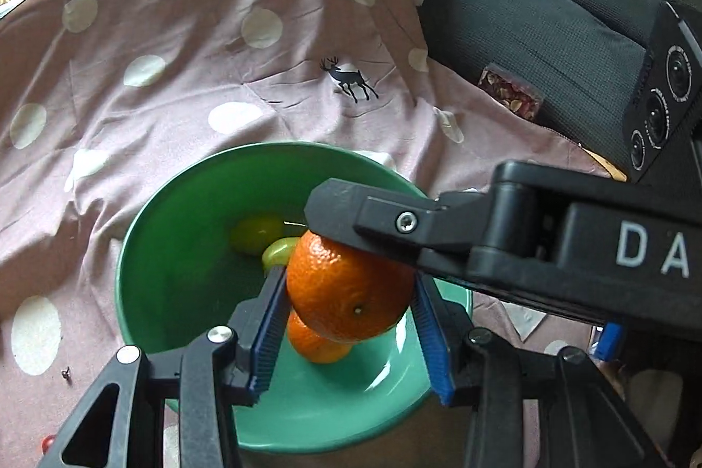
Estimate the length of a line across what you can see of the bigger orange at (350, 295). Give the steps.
Real size ≈ 4.0 cm
Opposite edges: (286, 274), (403, 314)
Size in pixels = sqrt((403 - 286)^2 + (314 - 274)^2) = 124 px
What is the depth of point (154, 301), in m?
0.161
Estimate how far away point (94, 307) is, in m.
0.169
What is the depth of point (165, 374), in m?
0.064
